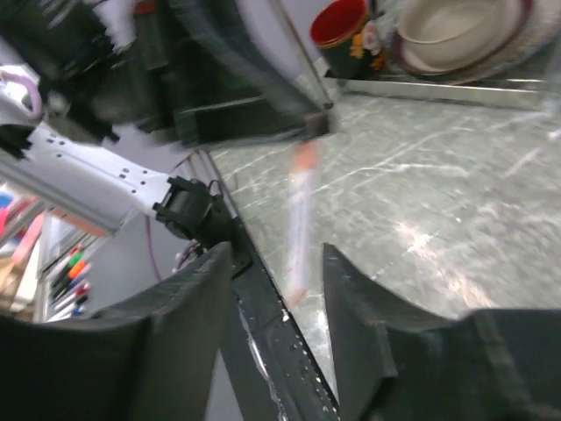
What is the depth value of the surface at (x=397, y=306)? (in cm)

8.1cm

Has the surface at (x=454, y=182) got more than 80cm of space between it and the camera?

no

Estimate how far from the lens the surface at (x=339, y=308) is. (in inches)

4.1in

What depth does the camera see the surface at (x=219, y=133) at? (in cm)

21.2cm

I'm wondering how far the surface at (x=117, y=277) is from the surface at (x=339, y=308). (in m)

0.757m

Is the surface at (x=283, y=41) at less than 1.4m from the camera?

yes

